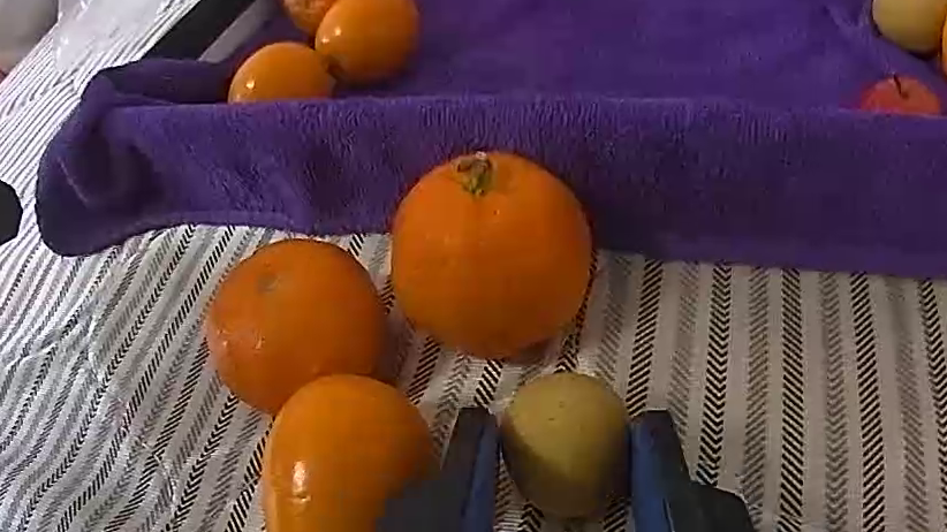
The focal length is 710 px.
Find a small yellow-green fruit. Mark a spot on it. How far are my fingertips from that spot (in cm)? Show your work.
Where the fingertips would meet: at (570, 445), depth ~ 12.9 cm
Small yellow-green fruit: at (565, 457), depth ~ 11.4 cm
Ahead = object depth - fingertip depth = 11.4 - 12.9 = -1.5 cm
Right of the fingertips ~ -0.1 cm
Down from the fingertips ~ -0.2 cm
Total distance = sqrt(ahead**2 + right**2 + down**2) = sqrt((-1.5)**2 + (-0.1)**2 + (-0.2)**2) = 1.5 cm
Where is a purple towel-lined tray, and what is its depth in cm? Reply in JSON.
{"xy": [666, 158], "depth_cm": 14.3}
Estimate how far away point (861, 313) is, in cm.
14.4
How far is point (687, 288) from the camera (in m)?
0.157
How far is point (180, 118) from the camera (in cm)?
17.7
